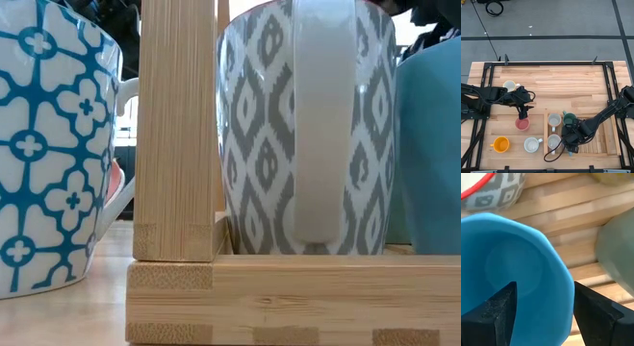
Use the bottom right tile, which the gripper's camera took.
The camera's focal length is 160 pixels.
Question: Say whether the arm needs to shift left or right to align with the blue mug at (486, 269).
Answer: Left.

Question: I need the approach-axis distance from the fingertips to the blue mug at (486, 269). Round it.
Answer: 5 centimetres.

